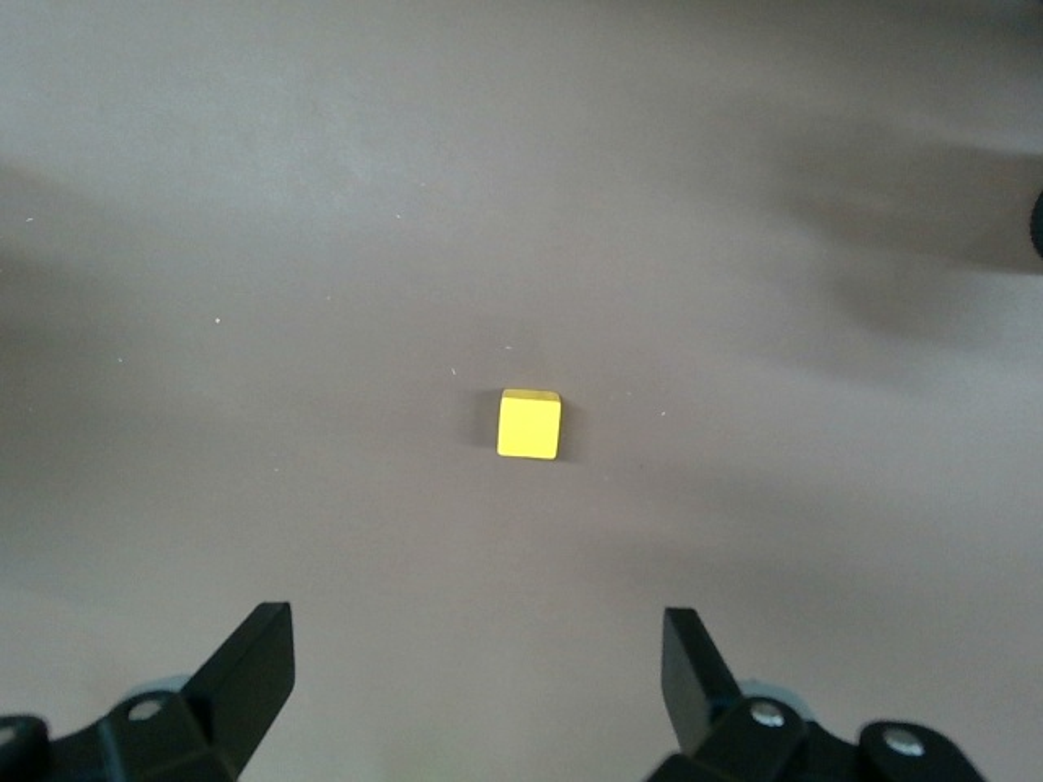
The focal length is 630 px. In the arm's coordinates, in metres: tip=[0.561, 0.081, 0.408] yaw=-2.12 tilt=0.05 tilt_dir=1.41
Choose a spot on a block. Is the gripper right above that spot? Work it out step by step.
Block: pixel (530, 414)
Spot straight below the gripper: (529, 406)
Error right in the image ≈ 0.001 m
Error up in the image ≈ -0.007 m
Image right, in the arm's axes = (cos(yaw), sin(yaw)) = (cos(-2.12), sin(-2.12)) = (-0.522, -0.853)
Image up, in the arm's axes = (-sin(yaw), cos(yaw)) = (0.853, -0.522)
Move = error right · image right + error up · image up = 0.001 · (-0.522, -0.853) + (-0.007) · (0.853, -0.522) = (-0.006, 0.003) m
Target = tip + move = (0.561, 0.081) + (-0.006, 0.003) = (0.555, 0.084) m
Length of the move = √((-0.006)² + 0.003²) = 0.007 m
Lined up (within 0.02 m)? 0.007 < 0.02, so yes
